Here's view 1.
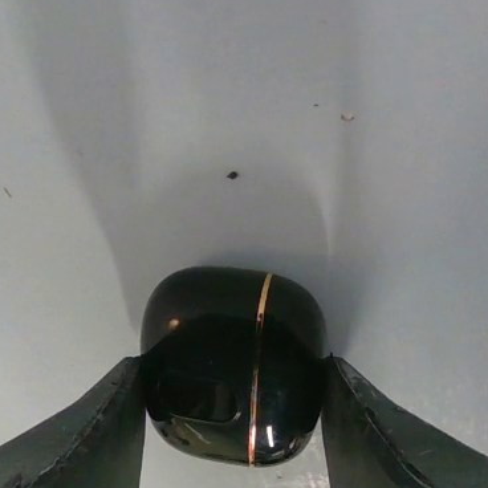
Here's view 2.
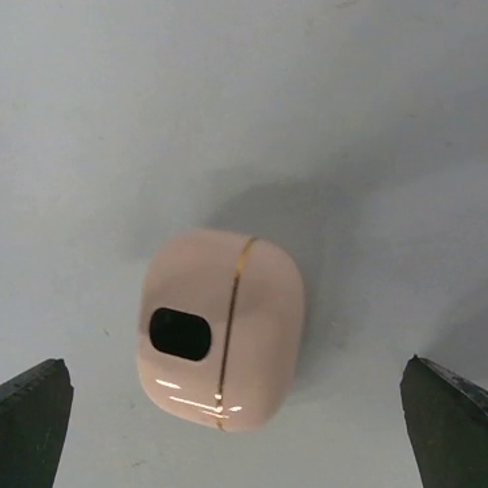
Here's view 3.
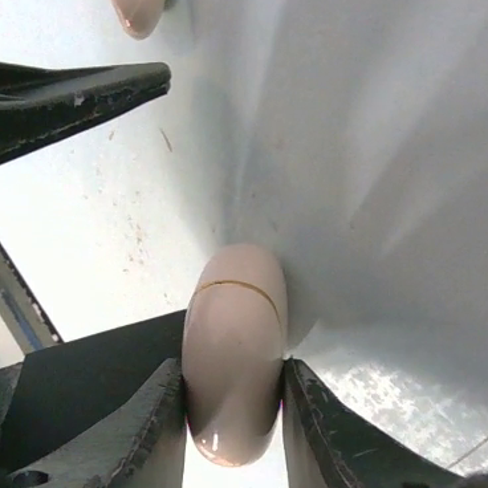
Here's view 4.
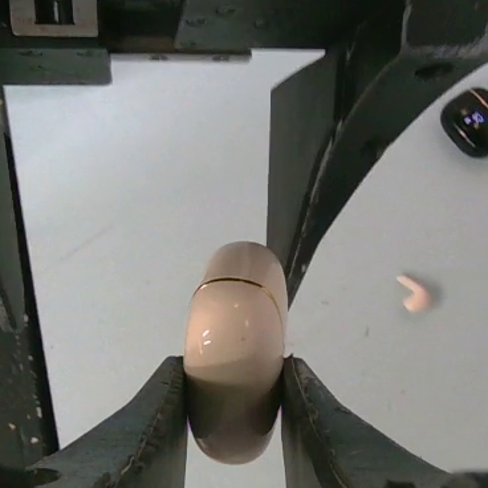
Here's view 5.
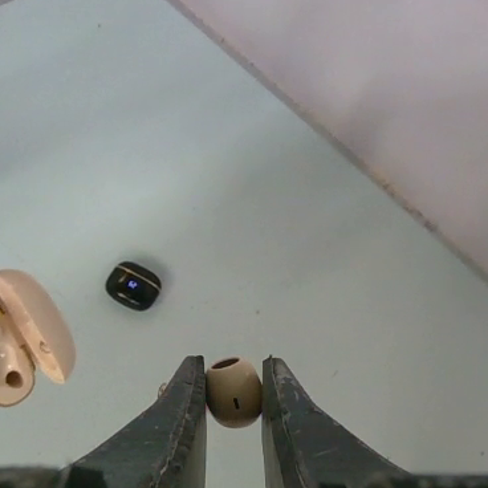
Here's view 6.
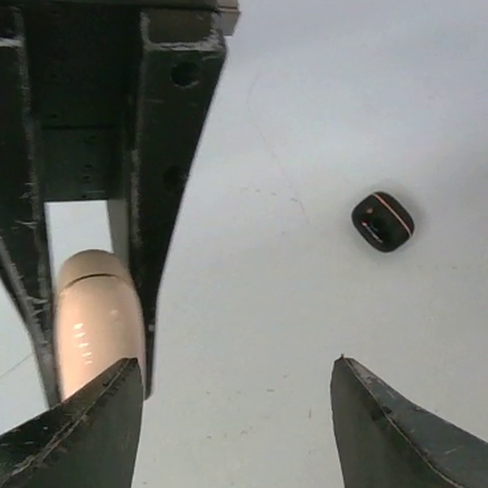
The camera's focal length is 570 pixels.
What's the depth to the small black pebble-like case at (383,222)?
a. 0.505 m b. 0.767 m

a

